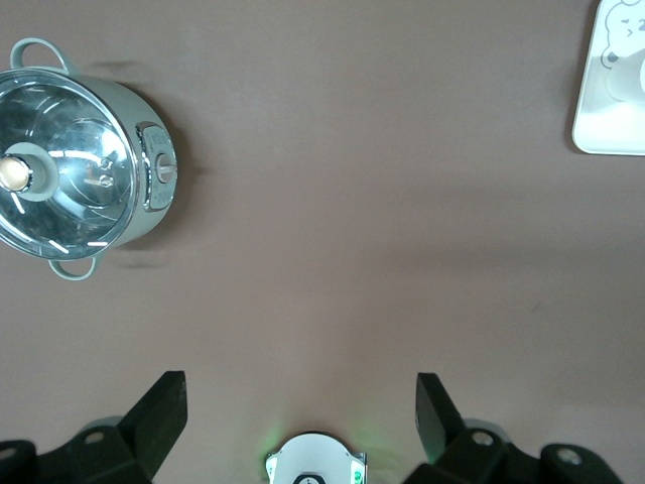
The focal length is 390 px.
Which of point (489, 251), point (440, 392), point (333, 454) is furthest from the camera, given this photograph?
point (333, 454)

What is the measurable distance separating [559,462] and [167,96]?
64.5 centimetres

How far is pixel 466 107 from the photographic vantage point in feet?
1.882

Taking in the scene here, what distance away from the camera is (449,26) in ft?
1.795

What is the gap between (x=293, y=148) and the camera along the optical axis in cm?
60.3

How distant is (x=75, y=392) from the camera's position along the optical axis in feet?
2.444

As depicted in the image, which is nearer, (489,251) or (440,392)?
(440,392)

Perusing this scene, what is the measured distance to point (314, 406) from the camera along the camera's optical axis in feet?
2.373

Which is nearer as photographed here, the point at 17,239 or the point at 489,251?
the point at 17,239

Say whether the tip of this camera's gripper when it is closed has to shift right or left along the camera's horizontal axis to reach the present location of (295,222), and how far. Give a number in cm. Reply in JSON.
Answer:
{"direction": "left", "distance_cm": 3.8}

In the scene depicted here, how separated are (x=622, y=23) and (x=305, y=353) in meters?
0.682

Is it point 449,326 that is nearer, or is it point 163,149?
point 163,149

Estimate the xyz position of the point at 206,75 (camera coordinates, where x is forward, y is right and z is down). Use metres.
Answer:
(0.581, -0.179, -0.256)

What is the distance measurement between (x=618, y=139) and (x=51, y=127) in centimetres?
81.4

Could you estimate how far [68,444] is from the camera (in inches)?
4.07

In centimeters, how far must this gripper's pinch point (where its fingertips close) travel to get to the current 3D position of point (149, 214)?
46.3

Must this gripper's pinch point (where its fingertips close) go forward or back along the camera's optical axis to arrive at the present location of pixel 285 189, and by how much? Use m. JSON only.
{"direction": "forward", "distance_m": 0.456}

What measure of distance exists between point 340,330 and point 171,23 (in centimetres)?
54.5

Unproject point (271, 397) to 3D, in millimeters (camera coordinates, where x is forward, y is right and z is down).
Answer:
(723, -100, 281)

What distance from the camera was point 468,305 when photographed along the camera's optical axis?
65.5cm

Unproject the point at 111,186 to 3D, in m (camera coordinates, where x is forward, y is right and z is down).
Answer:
(0.568, -0.314, -0.088)

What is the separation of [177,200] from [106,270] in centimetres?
18.7

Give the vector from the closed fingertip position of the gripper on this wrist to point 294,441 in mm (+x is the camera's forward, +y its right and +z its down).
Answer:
(569, -48, 305)

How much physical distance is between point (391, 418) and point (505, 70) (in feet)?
2.006

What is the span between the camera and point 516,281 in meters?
0.639

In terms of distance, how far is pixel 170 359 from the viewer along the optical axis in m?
0.713

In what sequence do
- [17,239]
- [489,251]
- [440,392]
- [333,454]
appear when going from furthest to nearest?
[333,454] → [489,251] → [17,239] → [440,392]
